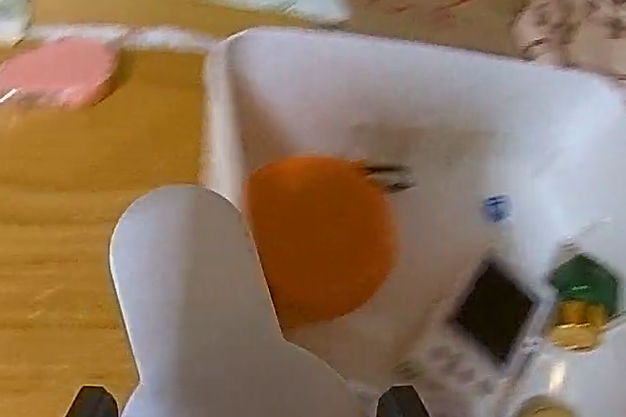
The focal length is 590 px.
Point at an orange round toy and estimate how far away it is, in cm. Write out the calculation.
Location: (323, 226)
Edge pixels: (301, 156), (348, 312)
Size in the image = sqrt((348 - 301)^2 + (312 - 156)^2) = 163 px
Actual size: about 7.2 cm
Depth = focal length * actual size / size in the image = 590 * 7.2 / 163 = 26.1 cm
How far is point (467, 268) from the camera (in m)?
0.300
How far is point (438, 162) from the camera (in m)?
0.322
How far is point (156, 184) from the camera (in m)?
0.294
